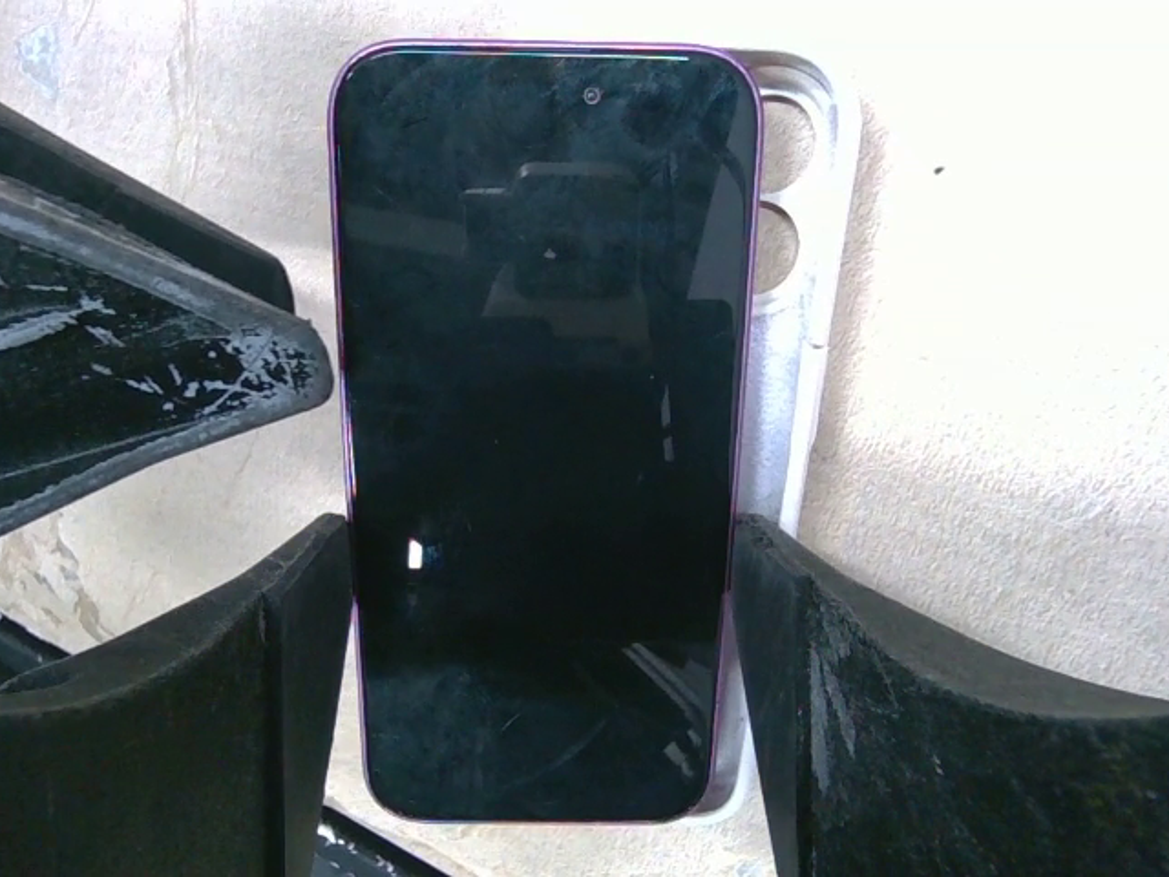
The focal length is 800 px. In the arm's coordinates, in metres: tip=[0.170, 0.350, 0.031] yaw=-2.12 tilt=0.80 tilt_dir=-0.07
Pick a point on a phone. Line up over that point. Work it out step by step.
Phone: at (541, 366)
Spot straight below the gripper: (545, 532)
Gap right in the picture ~ 0.002 m
Gap up in the picture ~ 0.032 m
Picture right, in the arm's axes = (cos(yaw), sin(yaw)) = (cos(-2.12), sin(-2.12)) = (-0.522, -0.853)
Picture up, in the arm's axes = (-sin(yaw), cos(yaw)) = (0.853, -0.522)
Move = gap right * picture right + gap up * picture up = 0.002 * (-0.522, -0.853) + 0.032 * (0.853, -0.522) = (0.026, -0.018) m
Goal = tip + move = (0.170, 0.350) + (0.026, -0.018) = (0.196, 0.332) m
Length of the move = sqrt(0.026**2 + (-0.018)**2) = 0.032 m
Lined up before moving (within 0.02 m)? 0.032 >= 0.02, so no
